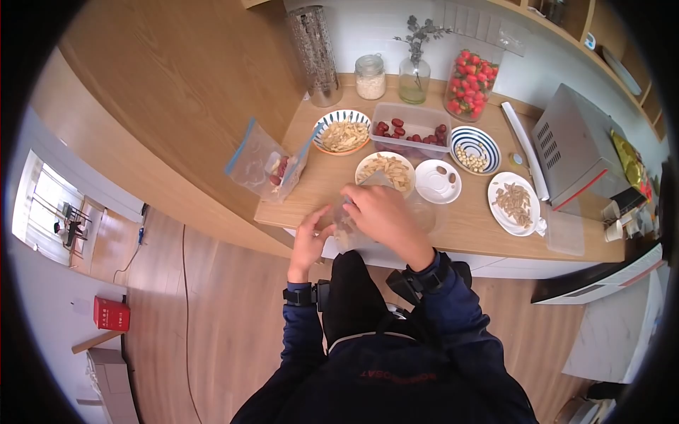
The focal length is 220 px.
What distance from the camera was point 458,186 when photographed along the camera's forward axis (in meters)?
0.51

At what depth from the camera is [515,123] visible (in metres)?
0.52

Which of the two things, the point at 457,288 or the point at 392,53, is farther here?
the point at 392,53

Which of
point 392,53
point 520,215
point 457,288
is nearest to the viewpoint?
point 457,288

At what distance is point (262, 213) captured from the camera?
1.917ft

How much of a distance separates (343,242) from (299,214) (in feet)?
0.45

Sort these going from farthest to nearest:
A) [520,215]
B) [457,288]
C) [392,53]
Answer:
[392,53]
[520,215]
[457,288]

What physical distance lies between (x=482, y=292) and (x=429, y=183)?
0.97 m

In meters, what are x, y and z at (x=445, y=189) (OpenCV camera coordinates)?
(0.261, -0.058, 0.519)

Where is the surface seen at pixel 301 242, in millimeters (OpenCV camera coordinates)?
(-90, 65, 442)

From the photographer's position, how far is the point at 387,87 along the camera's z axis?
0.67m

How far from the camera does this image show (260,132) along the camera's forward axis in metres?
0.53

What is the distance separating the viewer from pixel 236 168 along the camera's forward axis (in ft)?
1.54

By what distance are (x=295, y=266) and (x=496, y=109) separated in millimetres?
831

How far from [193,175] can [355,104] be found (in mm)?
570

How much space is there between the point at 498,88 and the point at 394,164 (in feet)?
2.10

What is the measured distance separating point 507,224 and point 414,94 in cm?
51.4

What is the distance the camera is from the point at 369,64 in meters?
0.57

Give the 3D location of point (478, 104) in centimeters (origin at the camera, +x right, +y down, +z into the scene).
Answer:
(41.6, -33.5, 52.2)

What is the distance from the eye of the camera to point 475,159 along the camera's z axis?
1.726 feet

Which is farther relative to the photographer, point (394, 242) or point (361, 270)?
point (361, 270)

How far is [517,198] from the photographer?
0.46 m
